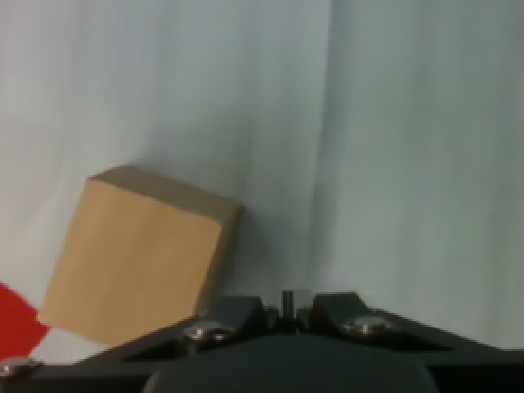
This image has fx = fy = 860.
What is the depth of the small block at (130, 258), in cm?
34.1
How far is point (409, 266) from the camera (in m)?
0.395
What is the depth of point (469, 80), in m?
0.394
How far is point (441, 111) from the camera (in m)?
0.394
